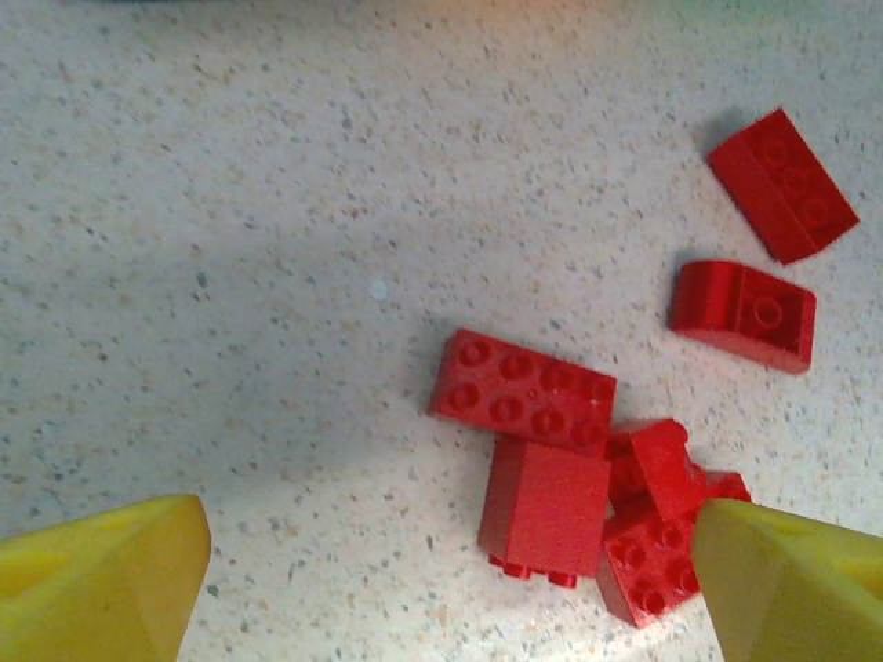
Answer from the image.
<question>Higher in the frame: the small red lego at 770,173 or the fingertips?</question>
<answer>the small red lego at 770,173</answer>
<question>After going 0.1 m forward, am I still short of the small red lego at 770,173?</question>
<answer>yes</answer>
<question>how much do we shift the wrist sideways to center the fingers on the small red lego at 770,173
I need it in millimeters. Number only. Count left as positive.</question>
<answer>-141</answer>
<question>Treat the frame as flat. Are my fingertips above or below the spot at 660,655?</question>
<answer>above</answer>
